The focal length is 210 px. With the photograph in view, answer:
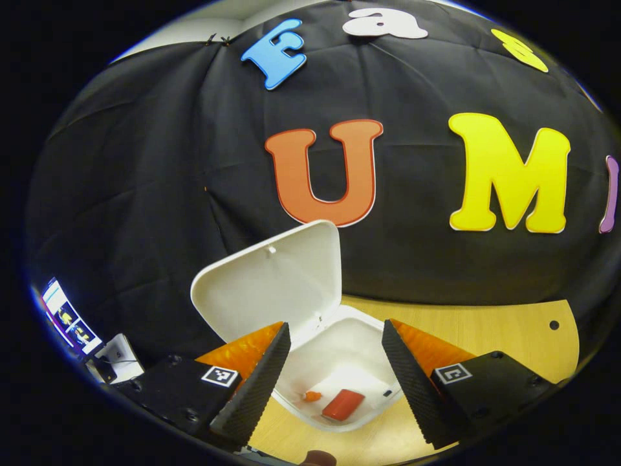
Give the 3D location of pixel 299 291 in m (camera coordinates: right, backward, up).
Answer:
(-0.016, -0.248, -0.082)

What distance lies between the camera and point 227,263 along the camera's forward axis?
6.84 inches

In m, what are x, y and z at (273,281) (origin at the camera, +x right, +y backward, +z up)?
(-0.041, -0.217, -0.060)

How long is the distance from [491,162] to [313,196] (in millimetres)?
430

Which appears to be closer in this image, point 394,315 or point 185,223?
point 394,315

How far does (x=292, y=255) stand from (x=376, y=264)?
0.34 meters

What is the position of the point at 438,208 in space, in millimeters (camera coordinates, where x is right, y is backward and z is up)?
(268, -373, 62)

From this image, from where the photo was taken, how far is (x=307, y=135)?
46.3 cm

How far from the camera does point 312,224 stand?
0.740 feet

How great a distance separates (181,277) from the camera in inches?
26.43

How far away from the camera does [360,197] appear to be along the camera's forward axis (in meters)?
0.46

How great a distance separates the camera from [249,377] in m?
0.07

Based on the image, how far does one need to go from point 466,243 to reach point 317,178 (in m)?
0.40

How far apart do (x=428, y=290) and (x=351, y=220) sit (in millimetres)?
307

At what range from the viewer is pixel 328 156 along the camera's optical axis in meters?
0.46

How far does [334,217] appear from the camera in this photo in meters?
0.51

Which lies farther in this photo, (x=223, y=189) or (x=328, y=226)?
(x=223, y=189)

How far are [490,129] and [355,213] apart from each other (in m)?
0.39

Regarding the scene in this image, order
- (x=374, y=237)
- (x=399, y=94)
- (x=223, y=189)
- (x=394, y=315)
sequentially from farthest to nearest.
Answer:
1. (x=223, y=189)
2. (x=394, y=315)
3. (x=374, y=237)
4. (x=399, y=94)

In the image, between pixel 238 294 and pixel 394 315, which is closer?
pixel 238 294

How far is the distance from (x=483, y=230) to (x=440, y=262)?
0.14 metres

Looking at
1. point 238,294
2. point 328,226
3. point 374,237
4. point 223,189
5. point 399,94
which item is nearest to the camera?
point 238,294

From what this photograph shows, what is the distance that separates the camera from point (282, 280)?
22.5cm
